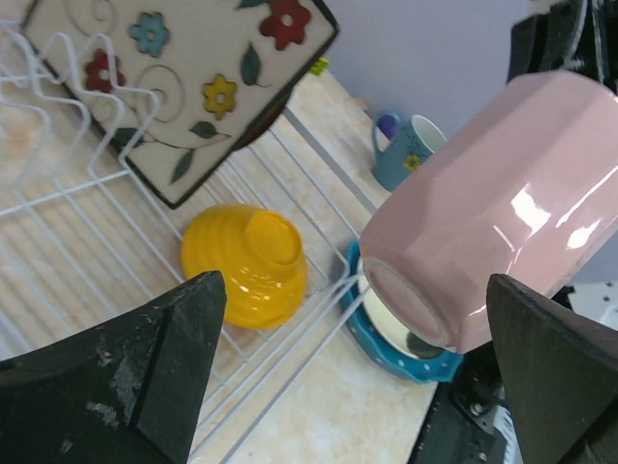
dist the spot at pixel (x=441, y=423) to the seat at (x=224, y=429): not in the image
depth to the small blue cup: 0.642 m
